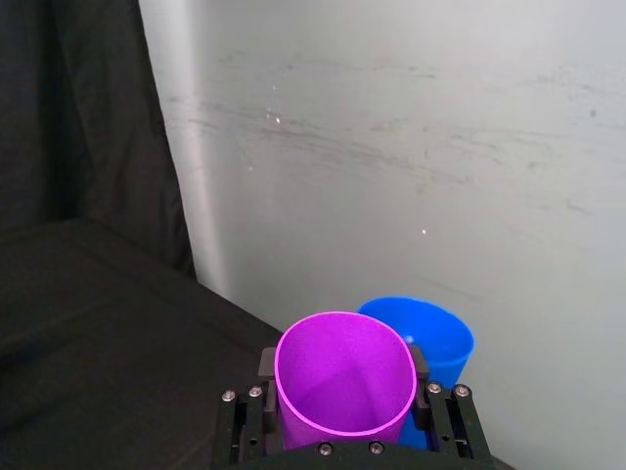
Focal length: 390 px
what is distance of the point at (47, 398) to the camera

approximately 0.376 m

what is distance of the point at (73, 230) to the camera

approximately 0.714 m

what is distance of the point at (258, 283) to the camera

approximately 0.983 m

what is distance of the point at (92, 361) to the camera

approximately 0.419 m

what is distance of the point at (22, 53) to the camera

approximately 0.628 m

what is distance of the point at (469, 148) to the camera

approximately 0.539 m

